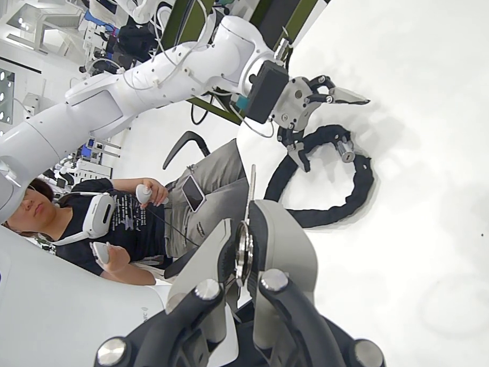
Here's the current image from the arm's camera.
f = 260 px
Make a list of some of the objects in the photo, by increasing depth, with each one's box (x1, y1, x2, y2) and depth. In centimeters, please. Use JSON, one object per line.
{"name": "white VR headset", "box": [53, 192, 116, 246], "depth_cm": 80.5}
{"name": "smartphone", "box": [182, 175, 206, 212], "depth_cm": 96.2}

